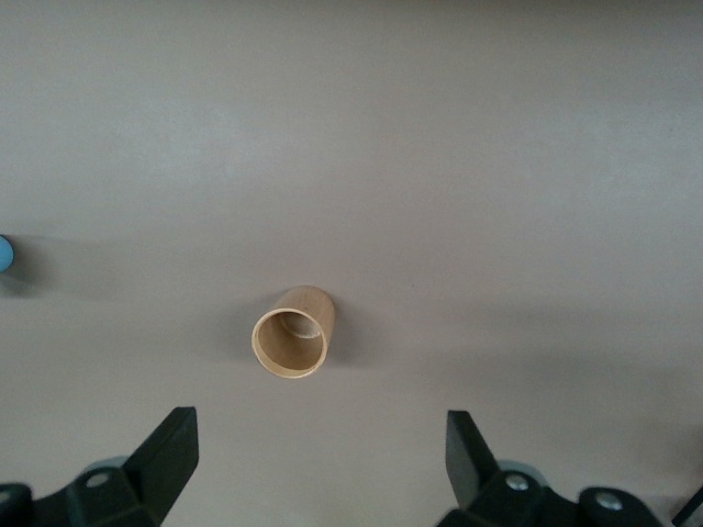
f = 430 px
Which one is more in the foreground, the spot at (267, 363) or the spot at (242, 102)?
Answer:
spot at (267, 363)
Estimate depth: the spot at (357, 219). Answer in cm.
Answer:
56.3
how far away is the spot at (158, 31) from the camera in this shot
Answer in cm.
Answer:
53.6
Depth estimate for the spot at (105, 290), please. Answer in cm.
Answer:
59.2
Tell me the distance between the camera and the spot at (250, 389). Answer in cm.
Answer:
60.6
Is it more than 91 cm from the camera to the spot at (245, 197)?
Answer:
no
